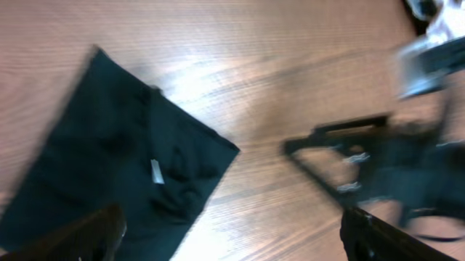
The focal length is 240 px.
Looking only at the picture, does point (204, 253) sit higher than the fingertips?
No
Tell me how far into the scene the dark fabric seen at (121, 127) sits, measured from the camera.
Approx. 29.0cm
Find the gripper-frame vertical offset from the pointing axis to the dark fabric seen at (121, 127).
Down by 5.2cm
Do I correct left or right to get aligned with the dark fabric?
Left
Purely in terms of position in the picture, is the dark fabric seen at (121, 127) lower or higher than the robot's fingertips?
Higher
